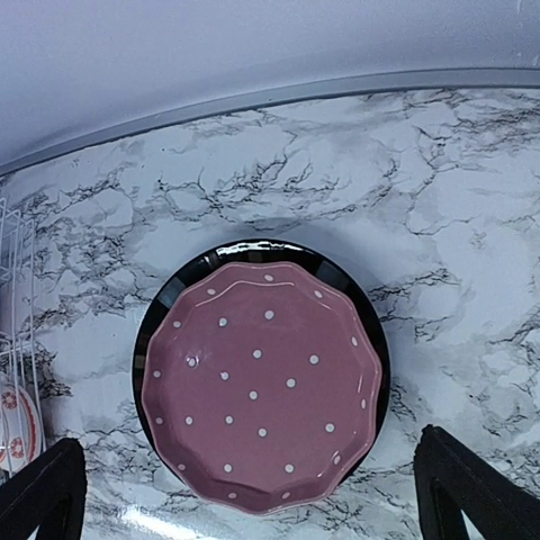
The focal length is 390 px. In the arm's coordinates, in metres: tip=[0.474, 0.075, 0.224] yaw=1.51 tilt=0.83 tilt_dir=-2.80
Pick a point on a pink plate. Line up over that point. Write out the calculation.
Pink plate: at (264, 371)
Where the gripper would land: (349, 406)
Offset right in the image: about -0.064 m
Offset up in the image: about 0.027 m
Image right, in the arm's axes = (cos(yaw), sin(yaw)) = (cos(1.51), sin(1.51)) = (0.061, 0.998)
Image up, in the arm's axes = (-sin(yaw), cos(yaw)) = (-0.998, 0.061)
Move = offset right * image right + offset up * image up = -0.064 * (0.061, 0.998) + 0.027 * (-0.998, 0.061) = (-0.031, -0.062) m
Goal = tip + move = (0.474, 0.075) + (-0.031, -0.062) = (0.443, 0.013) m
Length of the move = sqrt((-0.031)^2 + (-0.062)^2) = 0.069 m
Already lined up (within 0.02 m)? 0.069 >= 0.02, so no
